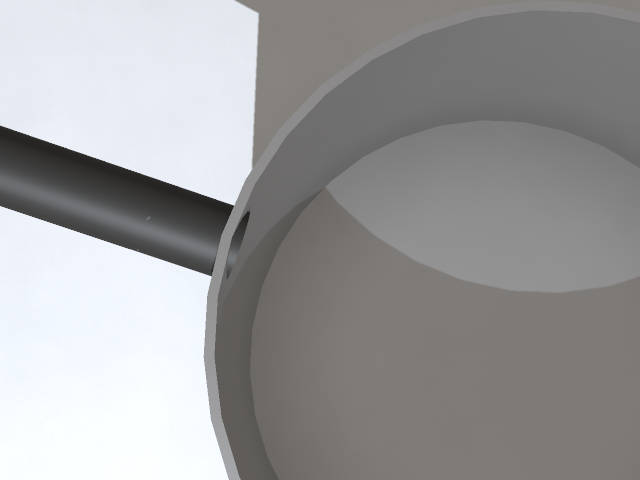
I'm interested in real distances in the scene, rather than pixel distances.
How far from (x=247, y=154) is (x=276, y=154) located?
0.383ft

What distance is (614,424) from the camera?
1.368ft

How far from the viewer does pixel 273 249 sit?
1.362 ft

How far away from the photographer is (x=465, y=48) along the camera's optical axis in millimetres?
351

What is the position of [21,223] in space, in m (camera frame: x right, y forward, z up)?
(-0.116, 0.433, 0.006)

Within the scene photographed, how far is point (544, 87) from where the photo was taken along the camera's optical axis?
0.39m

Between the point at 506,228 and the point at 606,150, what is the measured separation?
5.0 centimetres

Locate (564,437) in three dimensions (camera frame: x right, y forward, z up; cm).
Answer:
(9.1, 41.6, -7.4)

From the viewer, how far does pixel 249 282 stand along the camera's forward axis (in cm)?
38.2

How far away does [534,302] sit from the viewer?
1.392 feet

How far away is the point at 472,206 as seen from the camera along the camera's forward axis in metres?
0.43

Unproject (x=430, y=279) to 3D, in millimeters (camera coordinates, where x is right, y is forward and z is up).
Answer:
(42, 426, -15)

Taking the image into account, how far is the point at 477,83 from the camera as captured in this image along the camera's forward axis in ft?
1.27

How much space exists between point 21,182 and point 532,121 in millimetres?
209

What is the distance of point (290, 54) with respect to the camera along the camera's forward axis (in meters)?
0.44

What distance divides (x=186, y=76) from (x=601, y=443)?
0.21m

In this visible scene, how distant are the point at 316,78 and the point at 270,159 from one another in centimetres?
13.0

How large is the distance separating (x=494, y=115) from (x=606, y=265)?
0.07m
